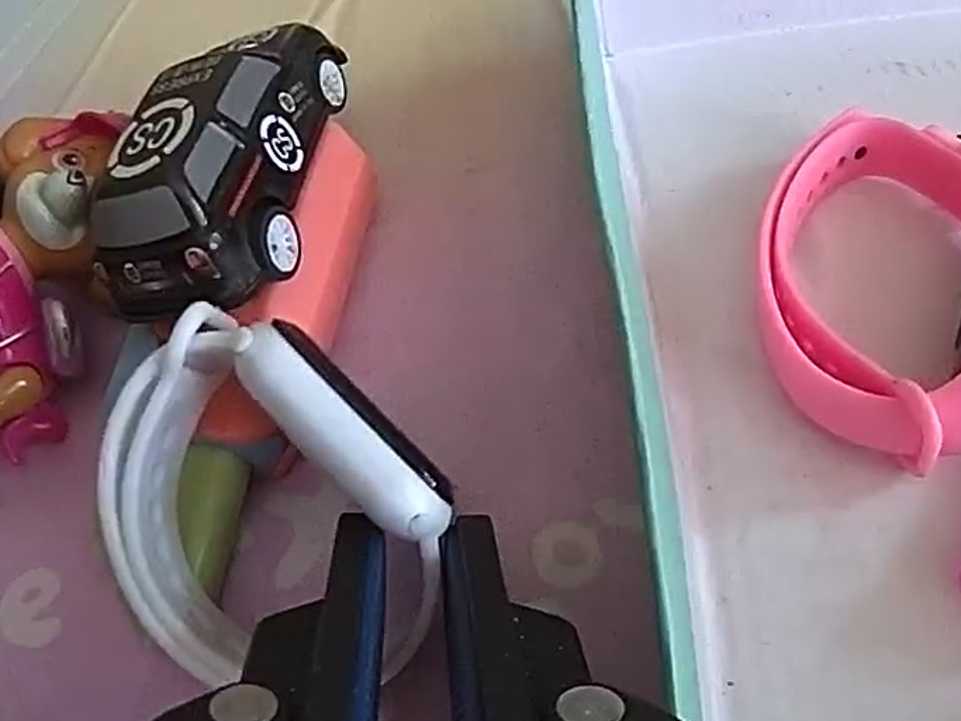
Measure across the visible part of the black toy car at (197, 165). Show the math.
Actual size ≈ 3.3 cm
Edges: (118, 143), (299, 195)
Size in the image = √((299 - 118)² + (195 - 143)²) = 188 px
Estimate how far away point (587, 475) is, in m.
0.136
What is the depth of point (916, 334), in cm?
12.8
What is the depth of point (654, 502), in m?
0.100
